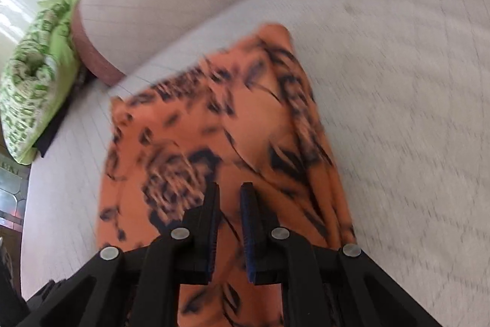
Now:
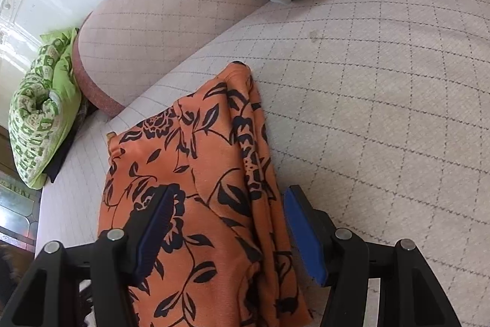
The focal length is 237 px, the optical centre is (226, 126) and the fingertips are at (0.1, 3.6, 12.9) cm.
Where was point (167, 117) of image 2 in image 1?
[191, 76]
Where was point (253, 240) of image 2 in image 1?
[316, 212]
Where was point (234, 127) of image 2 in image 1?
[282, 84]
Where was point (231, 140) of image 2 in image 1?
[281, 98]
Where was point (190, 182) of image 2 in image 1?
[227, 146]
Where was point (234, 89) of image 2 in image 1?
[276, 45]
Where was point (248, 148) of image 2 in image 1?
[301, 107]
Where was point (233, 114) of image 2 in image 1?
[279, 71]
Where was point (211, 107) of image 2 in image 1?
[252, 62]
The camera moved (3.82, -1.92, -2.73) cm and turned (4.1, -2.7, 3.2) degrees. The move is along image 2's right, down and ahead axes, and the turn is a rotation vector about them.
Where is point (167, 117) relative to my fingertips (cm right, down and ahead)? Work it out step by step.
In image 1: (191, 76)
Lens distortion: small
Without the rotation = (191, 76) rotated by (-4.1, 2.7, -3.2) degrees = (200, 95)
Disparity in x = 200 - 167 = 33 px
Pixels from centre = 200 - 226 = -26 px
Depth = (focal length * move right - pixels from centre * move ahead) / disparity = (237 * 3.82 - (-26) * (-2.73)) / 33 = (905.34 - 70.98) / 33 = 834.36 / 33 = 25.3 cm
Right of the camera: about -6.5 cm
Down from the camera: about -1.1 cm
From the fingertips = (right, down, depth) - fingertips = (-6.5, -1.1, 25.3) - (0.1, 3.6, 12.9) = (-6.6, -4.7, 12.4) cm
Would the fingertips close on that exact spot? no
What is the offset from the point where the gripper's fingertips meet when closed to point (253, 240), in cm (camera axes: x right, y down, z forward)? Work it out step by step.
In image 1: (316, 212)
Lens distortion: large, but it has little effect on this depth
Without the rotation = (316, 212) rotated by (-4.1, 2.7, -3.2) degrees = (337, 228)
Disparity in x = 337 - 253 = 84 px
Pixels from centre = 337 - 226 = 111 px
Depth = (focal length * move right - pixels from centre * move ahead) / disparity = (237 * 3.82 - 111 * (-2.73)) / 84 = (905.34 - (-303.03)) / 84 = 1208.37 / 84 = 14.4 cm
Right of the camera: about 1.8 cm
Down from the camera: about 7.5 cm
From the fingertips = (right, down, depth) - fingertips = (1.8, 7.5, 14.4) - (0.1, 3.6, 12.9) = (1.7, 3.9, 1.5) cm
Would the fingertips close on that exact spot? no
